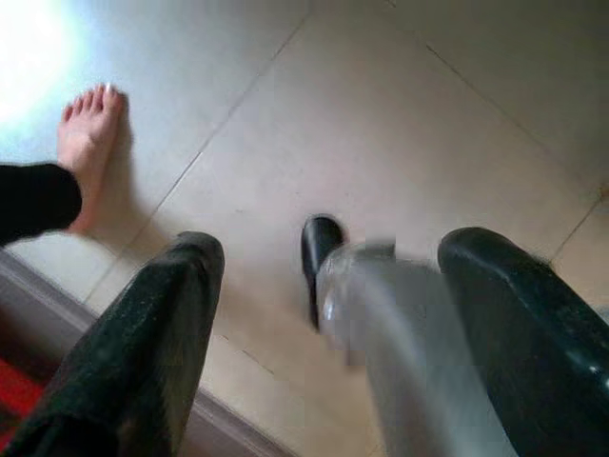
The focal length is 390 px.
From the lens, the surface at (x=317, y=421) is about 656 mm away.
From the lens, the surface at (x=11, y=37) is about 607 mm away.
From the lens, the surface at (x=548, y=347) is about 61 mm away.
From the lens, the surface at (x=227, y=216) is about 628 mm away.
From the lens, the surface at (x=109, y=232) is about 625 mm away.
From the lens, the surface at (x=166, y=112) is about 618 mm away.
